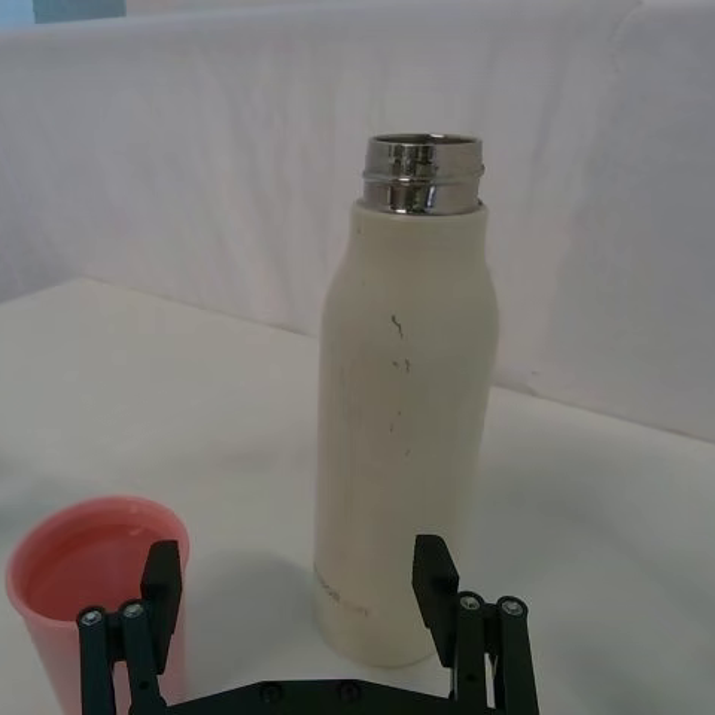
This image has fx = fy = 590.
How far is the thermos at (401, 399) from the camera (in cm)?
21.1
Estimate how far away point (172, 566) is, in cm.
15.8
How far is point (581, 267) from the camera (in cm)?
44.7
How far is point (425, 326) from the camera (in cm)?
19.1
